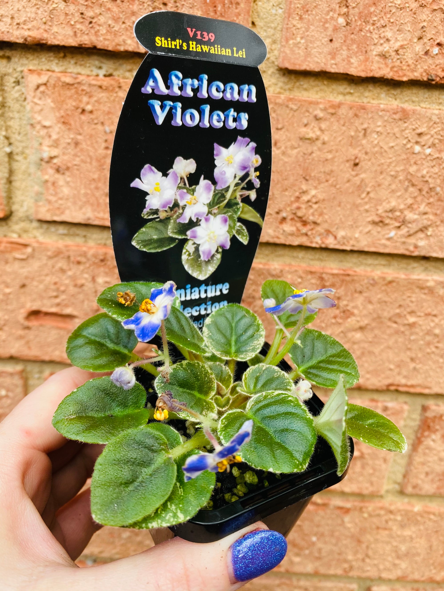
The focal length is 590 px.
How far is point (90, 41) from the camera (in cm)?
23.2
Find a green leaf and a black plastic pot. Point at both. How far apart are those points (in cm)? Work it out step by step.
Green leaf: at (335, 425), depth ~ 18.0 cm
Black plastic pot: at (269, 499), depth ~ 18.2 cm
Offset in the image plane ~ 3.1 cm
Depth offset = 18.2 - 18.0 = 0.2 cm
Straight-line distance = sqrt(offset in the image plane**2 + depth offset**2) = sqrt(3.1**2 + 0.2**2) = 3.1 cm
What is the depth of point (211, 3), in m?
0.230
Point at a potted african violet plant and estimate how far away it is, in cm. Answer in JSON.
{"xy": [214, 410], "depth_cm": 19.7}
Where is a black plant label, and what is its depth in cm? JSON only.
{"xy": [192, 160], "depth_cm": 21.0}
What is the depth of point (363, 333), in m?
0.283
